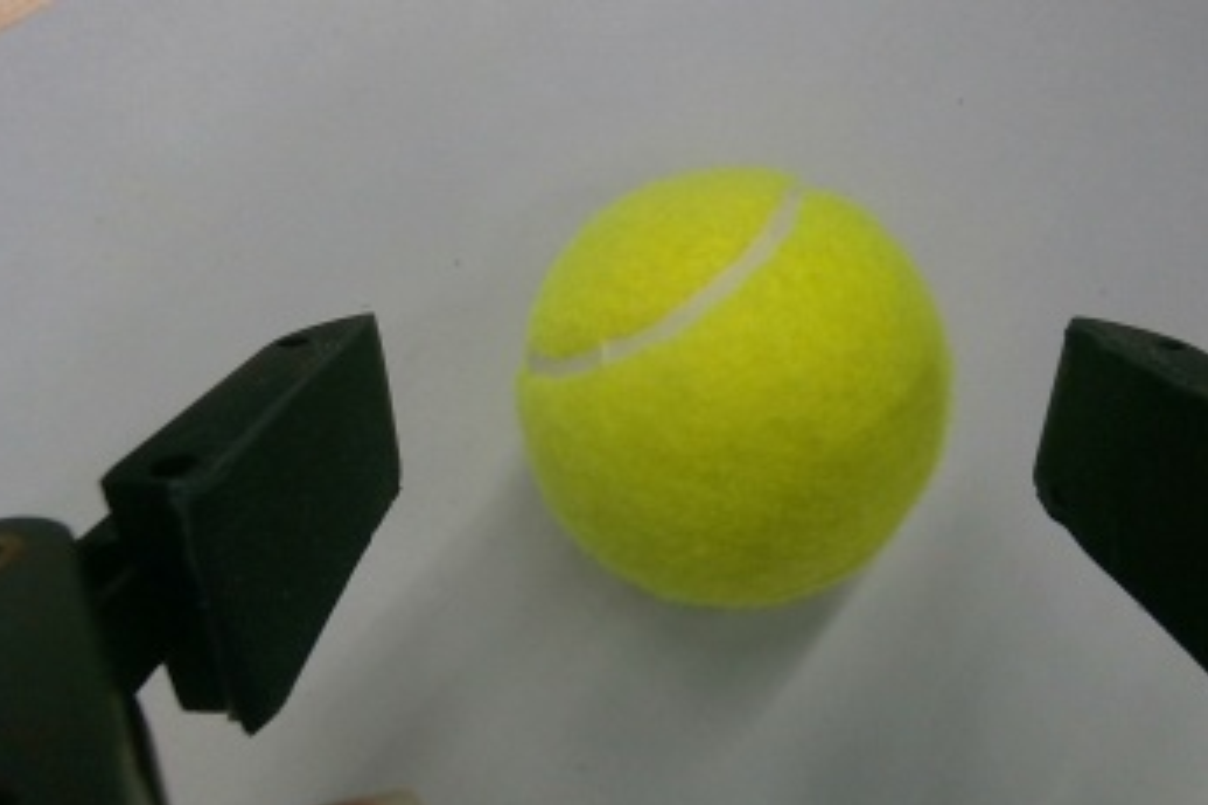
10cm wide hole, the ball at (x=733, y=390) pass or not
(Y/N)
Y.
